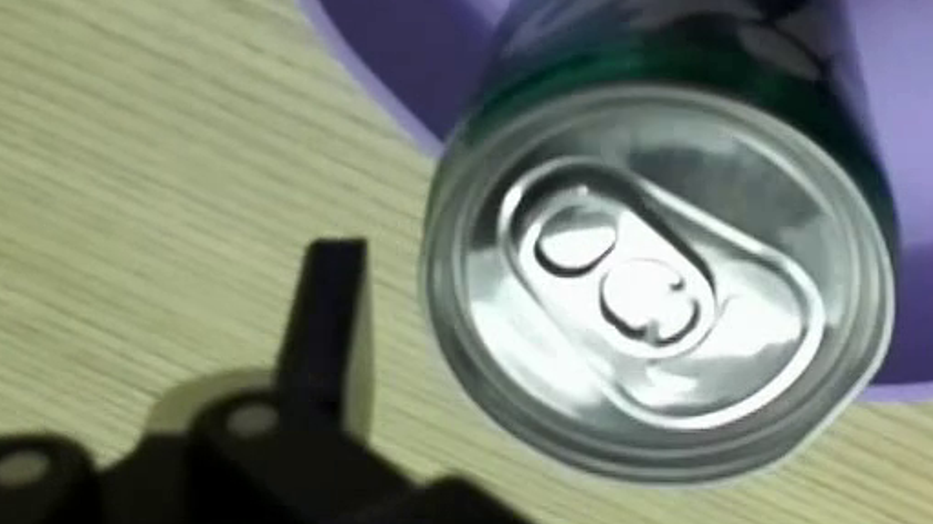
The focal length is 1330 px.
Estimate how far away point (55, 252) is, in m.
0.294
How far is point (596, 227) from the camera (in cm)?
15.1
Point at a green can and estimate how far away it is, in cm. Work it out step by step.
Pixel: (661, 238)
Edge pixels: (424, 251), (855, 117)
Span in the image = sqrt((855 - 424)^2 + (251 - 117)^2) = 451 px
True span: about 5.2 cm
Distance = focal length * true span / span in the image = 1330 * 5.2 / 451 = 15.3 cm
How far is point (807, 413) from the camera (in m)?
0.156
